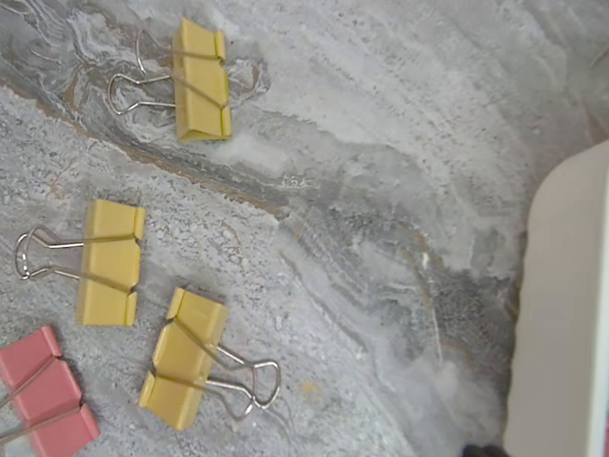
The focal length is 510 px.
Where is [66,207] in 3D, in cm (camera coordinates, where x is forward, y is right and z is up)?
(22.0, -11.1, 0.9)

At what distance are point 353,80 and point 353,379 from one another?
13.5cm

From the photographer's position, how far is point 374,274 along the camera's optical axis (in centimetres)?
25.3

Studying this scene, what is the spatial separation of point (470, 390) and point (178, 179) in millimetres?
164

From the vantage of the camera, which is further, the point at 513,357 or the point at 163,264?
the point at 513,357

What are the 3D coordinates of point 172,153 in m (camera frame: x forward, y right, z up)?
(0.234, -0.064, 0.034)

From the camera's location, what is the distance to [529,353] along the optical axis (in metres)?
0.243

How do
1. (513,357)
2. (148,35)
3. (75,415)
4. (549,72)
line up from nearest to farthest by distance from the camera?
(75,415) < (148,35) < (513,357) < (549,72)

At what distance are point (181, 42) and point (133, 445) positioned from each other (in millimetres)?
169

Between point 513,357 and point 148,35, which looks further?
point 513,357

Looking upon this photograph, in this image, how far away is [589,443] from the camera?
0.195 metres

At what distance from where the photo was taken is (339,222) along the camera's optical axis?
0.822ft

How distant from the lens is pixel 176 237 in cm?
23.2

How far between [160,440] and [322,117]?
0.521 ft

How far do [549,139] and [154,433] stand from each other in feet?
0.766

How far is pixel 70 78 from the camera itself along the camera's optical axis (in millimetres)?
225

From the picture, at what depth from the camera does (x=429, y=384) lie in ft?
0.834

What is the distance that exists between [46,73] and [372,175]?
0.165 metres

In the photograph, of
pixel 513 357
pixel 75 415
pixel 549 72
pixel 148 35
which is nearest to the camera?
pixel 75 415

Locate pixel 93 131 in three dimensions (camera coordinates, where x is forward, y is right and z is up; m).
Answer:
(0.226, -0.101, 0.043)

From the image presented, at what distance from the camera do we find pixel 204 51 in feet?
0.750

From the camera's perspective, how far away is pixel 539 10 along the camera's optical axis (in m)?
0.284
